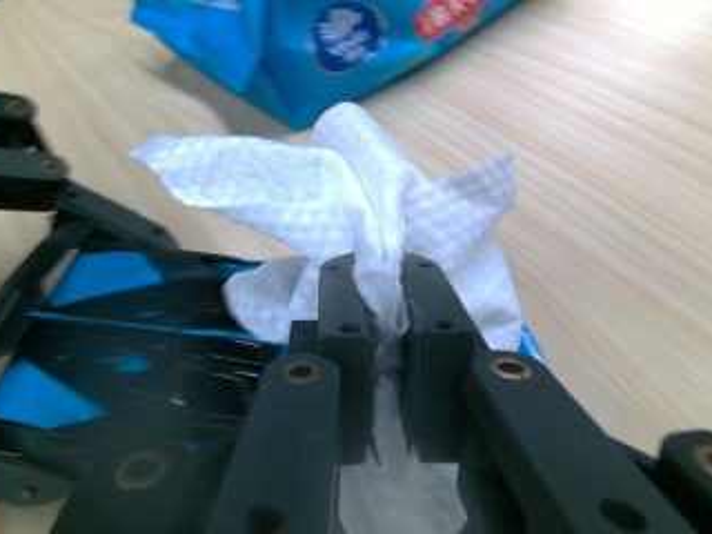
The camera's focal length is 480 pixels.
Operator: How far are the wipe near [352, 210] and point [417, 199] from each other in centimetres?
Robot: 1.5 cm
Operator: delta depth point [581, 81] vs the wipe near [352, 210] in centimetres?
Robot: 11.6 cm
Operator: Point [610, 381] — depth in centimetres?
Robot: 13.3 cm
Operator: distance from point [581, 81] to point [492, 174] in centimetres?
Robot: 13.5 cm
